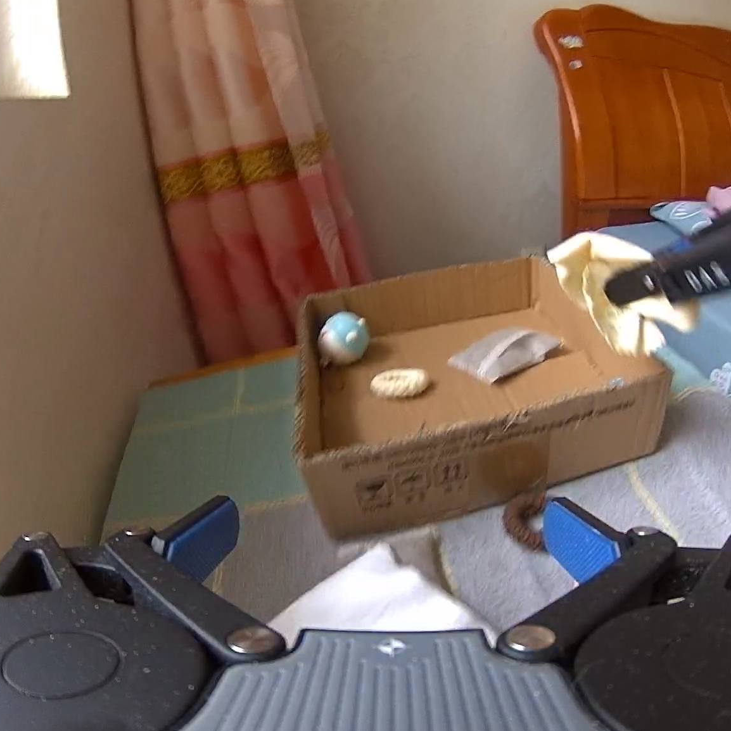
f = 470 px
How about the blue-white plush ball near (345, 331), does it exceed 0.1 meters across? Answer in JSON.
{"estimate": false}
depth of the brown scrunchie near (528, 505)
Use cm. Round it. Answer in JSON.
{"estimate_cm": 29}
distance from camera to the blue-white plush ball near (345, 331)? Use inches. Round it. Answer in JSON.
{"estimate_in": 17}
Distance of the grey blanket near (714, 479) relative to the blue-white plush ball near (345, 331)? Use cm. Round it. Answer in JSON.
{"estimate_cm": 34}
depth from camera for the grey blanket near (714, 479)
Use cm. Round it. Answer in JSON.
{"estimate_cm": 29}
